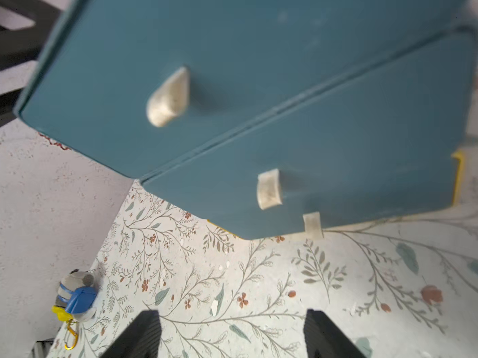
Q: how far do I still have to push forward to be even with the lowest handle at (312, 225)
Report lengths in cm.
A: 9 cm.
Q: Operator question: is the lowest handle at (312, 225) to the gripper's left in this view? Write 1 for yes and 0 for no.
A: 0
